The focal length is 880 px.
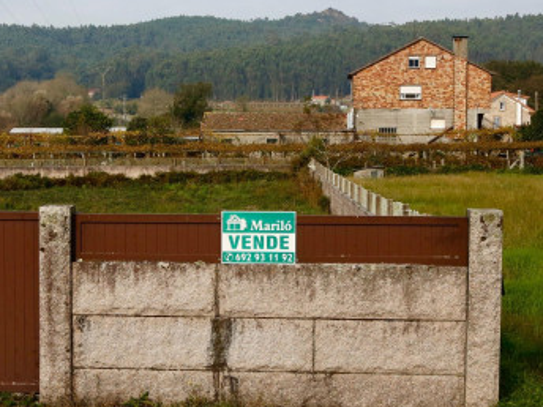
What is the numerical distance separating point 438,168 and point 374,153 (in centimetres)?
535

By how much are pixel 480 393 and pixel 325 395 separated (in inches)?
64.7

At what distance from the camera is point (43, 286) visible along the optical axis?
31.0 ft

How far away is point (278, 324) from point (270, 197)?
37.0 m

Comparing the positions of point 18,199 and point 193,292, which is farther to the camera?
point 18,199

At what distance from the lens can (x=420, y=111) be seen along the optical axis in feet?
252

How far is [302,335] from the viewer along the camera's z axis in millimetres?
9516

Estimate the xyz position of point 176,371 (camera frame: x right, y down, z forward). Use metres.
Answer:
(-1.03, 1.81, 9.53)

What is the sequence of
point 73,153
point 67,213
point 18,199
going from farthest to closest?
point 73,153 → point 18,199 → point 67,213

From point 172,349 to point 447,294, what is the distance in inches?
118

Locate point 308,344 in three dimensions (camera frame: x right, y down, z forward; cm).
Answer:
(39, 151, 953)

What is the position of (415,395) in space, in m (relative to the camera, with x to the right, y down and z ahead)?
(1.54, 2.05, 9.66)

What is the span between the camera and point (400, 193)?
34795mm

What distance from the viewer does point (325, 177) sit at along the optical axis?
39.4 m

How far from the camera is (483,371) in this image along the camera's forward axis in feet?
31.5

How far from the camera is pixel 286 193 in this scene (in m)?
49.0

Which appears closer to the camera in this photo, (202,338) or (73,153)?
(202,338)

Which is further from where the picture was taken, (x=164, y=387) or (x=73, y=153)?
(x=73, y=153)

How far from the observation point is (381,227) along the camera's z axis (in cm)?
954

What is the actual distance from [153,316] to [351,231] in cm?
231

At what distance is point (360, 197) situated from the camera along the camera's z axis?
21.5 meters

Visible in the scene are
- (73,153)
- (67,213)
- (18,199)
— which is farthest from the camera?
(73,153)

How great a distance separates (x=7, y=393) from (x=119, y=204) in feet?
119
